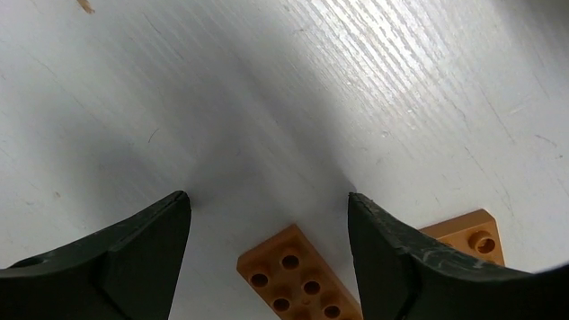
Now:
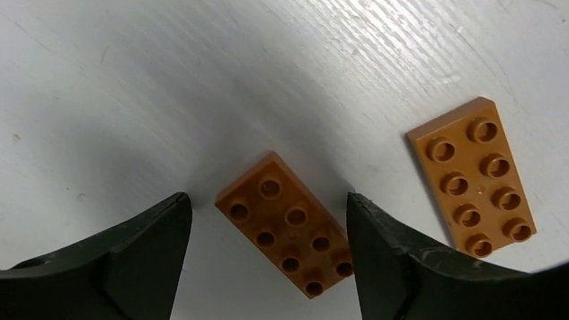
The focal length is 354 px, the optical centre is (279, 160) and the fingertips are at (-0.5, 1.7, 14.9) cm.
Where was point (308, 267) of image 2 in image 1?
out of view
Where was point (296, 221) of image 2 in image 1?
[310, 290]
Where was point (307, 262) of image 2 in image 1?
out of view
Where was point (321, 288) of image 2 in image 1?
out of view
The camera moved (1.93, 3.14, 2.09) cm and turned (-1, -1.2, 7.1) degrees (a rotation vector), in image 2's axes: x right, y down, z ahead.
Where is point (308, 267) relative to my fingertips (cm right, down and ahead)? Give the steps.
Match in image 1: out of view, so can't triangulate
Estimated depth: about 15.6 cm
Right of the camera = (x - centre x) * depth / focal length = (308 - 279) * 15.6 / 354 = 1.3 cm
Down from the camera = (y - centre y) * depth / focal length = (267 - 160) * 15.6 / 354 = 4.7 cm
Offset = (right, down, depth) - fingertips = (1.3, 4.7, 15.6) - (-0.5, 1.7, 14.9) = (1.8, 3.0, 0.7) cm
Between the fingers? no
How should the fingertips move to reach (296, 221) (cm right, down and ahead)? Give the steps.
Match in image 1: (310, 290)
Lens distortion: small
Corrected for the turn = (310, 290) rotated by (1, 1.2, -7.1) degrees = (333, 278)
Parallax in y = 278 - 221 = 57 px
Pixels from centre = 278 - 160 = 118 px
Depth = (focal length * move down - pixels from centre * move ahead) / parallax = (354 * 3.14 - 118 * 2.09) / 57 = (1111.56 - 246.62) / 57 = 864.94 / 57 = 15.2 cm
Right of the camera = (x - centre x) * depth / focal length = (296 - 279) * 15.2 / 354 = 0.7 cm
Down from the camera = (y - centre y) * depth / focal length = (221 - 160) * 15.2 / 354 = 2.6 cm
Offset = (right, down, depth) - fingertips = (0.7, 2.6, 15.2) - (-0.5, 1.7, 14.9) = (1.2, 0.9, 0.3) cm
Between the fingers? yes
